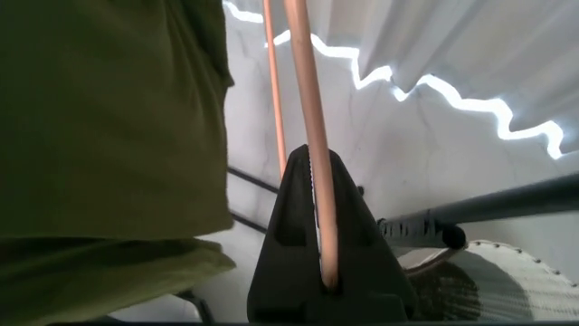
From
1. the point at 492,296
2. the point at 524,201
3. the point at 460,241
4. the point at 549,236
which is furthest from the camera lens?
the point at 549,236

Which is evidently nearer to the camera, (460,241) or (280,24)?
(460,241)

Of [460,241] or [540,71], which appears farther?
[540,71]

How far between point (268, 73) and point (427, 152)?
707 millimetres

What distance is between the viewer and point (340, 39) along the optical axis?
1.148 meters

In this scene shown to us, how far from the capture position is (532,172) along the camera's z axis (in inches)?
44.06

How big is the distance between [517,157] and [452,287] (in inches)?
23.74

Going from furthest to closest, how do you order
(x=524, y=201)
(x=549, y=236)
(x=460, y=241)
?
(x=549, y=236) → (x=460, y=241) → (x=524, y=201)

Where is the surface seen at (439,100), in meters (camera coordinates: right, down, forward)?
(0.609, -0.238, 1.191)

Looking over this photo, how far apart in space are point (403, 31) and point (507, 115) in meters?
0.596

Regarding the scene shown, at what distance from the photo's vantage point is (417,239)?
36.4 cm

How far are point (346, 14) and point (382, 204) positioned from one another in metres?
0.683

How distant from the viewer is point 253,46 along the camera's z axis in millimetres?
1242

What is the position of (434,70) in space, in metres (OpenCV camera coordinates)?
(0.549, -0.338, 1.107)

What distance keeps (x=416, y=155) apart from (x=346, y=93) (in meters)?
0.364

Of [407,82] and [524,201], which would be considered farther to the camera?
[407,82]

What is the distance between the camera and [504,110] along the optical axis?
1146mm

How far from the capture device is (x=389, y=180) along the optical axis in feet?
3.581

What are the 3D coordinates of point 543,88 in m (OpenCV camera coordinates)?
(0.852, -0.238, 0.976)

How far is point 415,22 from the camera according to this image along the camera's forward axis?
0.886m

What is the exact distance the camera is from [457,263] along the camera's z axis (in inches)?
32.89

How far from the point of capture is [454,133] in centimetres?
115.9

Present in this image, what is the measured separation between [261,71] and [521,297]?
3.647 ft
